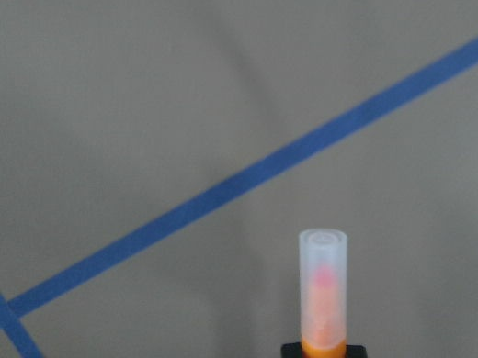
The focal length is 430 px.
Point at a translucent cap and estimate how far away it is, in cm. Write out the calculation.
Position in the image: (324, 247)
Edges: (301, 289), (346, 289)
Size in pixels = 346 - 301 = 45 px
Real size ≈ 1.6 cm
Distance from the camera = focal length · real size / size in pixels = 430 · 1.6 / 45 = 15.3 cm
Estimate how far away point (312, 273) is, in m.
0.149
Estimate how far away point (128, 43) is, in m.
0.189
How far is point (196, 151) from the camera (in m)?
0.196
